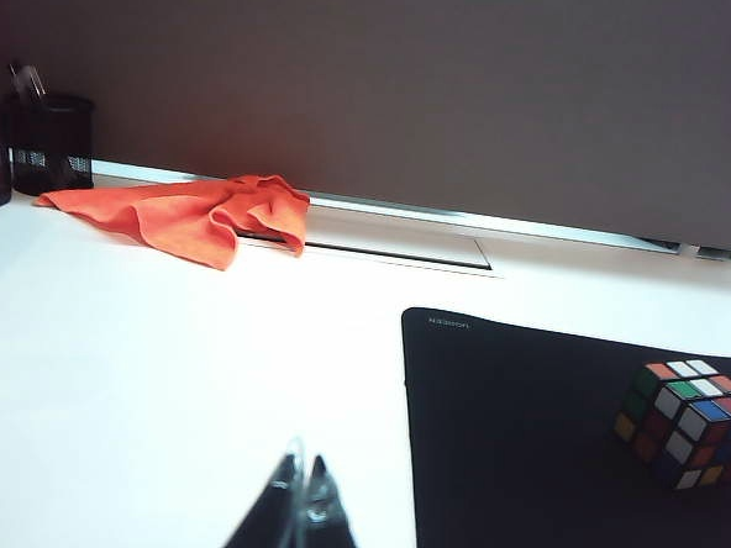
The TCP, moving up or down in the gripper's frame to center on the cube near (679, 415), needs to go 0.174 m down.
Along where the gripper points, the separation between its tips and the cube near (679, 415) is 0.190 m.
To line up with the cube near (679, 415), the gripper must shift right.
